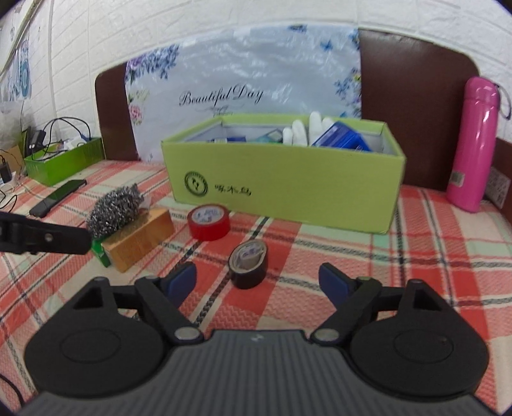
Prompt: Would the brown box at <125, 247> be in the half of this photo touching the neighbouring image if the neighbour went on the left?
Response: Yes

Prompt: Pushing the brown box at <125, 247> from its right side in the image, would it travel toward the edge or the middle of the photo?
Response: The edge

